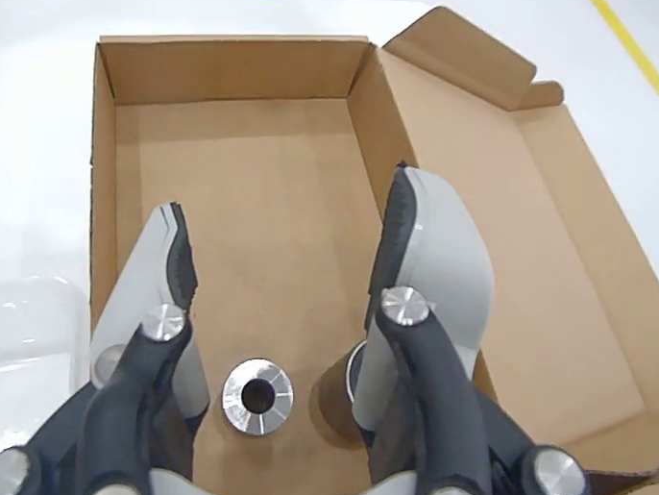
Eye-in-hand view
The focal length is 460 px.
**Question:** Tell me how wide the cylindrical bearing at pixel (258, 398) is. (in cm) Roughly is fine.
**Answer:** 4

